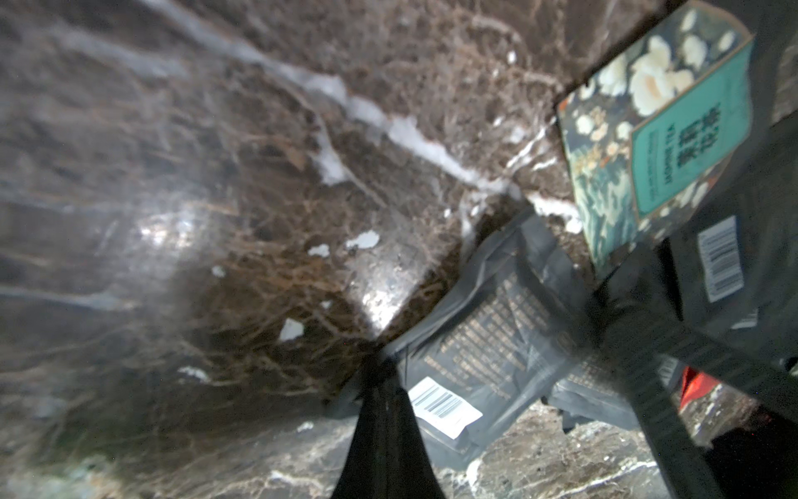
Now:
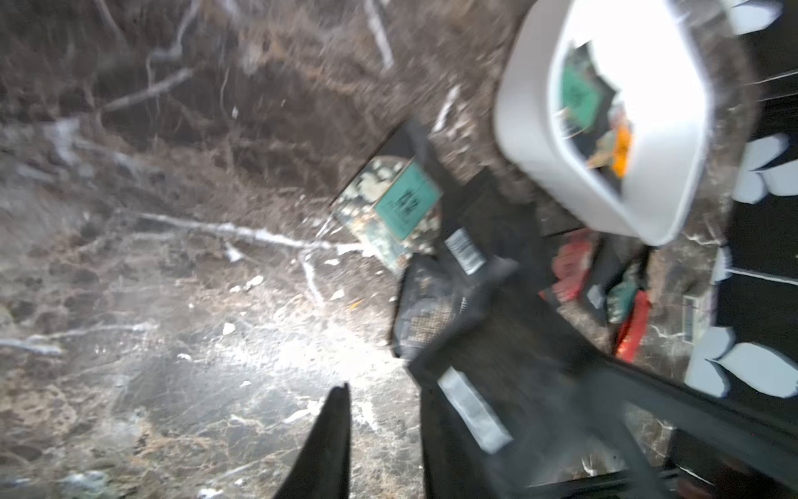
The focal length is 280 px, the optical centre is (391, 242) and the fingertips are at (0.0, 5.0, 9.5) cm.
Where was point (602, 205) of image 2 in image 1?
out of view
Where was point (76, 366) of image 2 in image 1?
out of view
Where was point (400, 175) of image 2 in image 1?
[719, 66]
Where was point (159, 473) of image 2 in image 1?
out of view
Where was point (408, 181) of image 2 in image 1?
[727, 86]
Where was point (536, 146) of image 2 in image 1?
out of view
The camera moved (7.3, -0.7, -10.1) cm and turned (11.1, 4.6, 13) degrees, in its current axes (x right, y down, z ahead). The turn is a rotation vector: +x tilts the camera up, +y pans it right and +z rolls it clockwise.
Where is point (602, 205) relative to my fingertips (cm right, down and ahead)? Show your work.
Match in image 1: out of view, so can't triangulate
Estimated depth ≈ 24.8 cm
Right of the camera ≈ 18.8 cm
Down from the camera ≈ -3.1 cm
Offset = (right, down, depth) - fingertips = (18.8, -3.1, 24.8) - (0.0, 5.0, 9.5) = (18.8, -8.1, 15.3) cm
Between the fingers? no
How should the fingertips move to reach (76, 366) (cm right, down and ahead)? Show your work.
Match in image 1: out of view, so can't triangulate
Estimated depth ≈ 13.9 cm
Right of the camera ≈ -15.7 cm
Down from the camera ≈ 5.8 cm
Offset = (right, down, depth) - fingertips = (-15.7, 5.8, 13.9) - (0.0, 5.0, 9.5) = (-15.7, 0.8, 4.4) cm
Between the fingers? no
